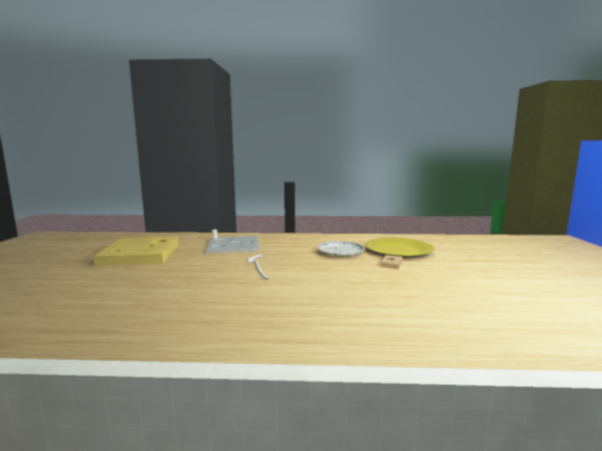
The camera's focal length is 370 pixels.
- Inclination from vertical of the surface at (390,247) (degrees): 87 degrees
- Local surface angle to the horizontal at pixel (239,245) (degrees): 1 degree
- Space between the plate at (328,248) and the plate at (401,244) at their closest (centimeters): 0.9 cm
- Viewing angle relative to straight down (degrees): 78 degrees
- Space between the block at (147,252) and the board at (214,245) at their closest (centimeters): 9.5 cm
